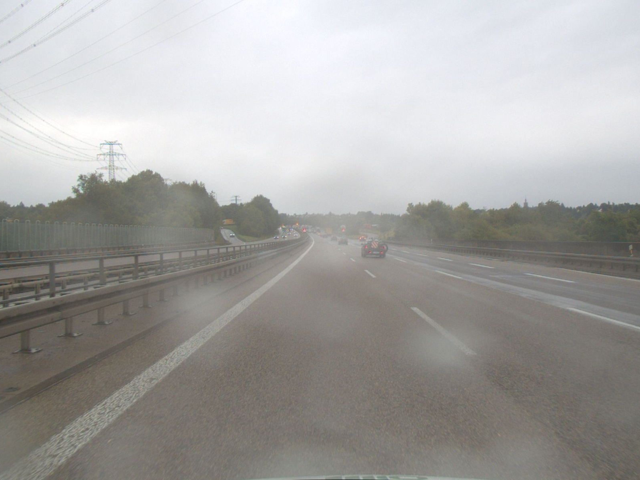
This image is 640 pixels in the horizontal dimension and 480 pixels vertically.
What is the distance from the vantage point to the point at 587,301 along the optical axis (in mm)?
16643

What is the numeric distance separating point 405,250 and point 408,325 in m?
38.9

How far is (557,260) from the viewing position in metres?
42.4

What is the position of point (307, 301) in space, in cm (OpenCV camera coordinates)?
(-31, 149, 1645)

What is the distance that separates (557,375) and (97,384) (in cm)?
529

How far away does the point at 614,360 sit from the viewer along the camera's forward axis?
8.43m

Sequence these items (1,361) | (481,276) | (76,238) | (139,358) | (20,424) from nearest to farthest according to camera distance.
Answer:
(20,424)
(1,361)
(139,358)
(481,276)
(76,238)

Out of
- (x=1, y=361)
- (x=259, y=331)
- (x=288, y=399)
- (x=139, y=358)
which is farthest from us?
(x=259, y=331)

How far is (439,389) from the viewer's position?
678 cm

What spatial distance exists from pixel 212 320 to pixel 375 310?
3.74 meters

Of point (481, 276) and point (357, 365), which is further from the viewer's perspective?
point (481, 276)

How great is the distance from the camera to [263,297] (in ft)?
58.9

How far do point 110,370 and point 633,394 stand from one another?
590 centimetres

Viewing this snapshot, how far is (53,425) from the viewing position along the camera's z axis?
5552 millimetres

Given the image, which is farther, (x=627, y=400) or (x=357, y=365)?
(x=357, y=365)

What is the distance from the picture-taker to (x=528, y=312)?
14147 millimetres

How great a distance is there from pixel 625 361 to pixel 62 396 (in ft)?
22.4

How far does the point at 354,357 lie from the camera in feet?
28.6

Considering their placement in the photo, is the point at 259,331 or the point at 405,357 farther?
the point at 259,331

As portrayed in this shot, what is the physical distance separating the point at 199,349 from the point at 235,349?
0.51 m

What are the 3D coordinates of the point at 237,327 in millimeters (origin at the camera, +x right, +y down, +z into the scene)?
(-1482, 1477, 11598)

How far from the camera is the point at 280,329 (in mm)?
11282

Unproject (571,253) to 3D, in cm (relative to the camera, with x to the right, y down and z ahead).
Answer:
(1587, 82, 4020)
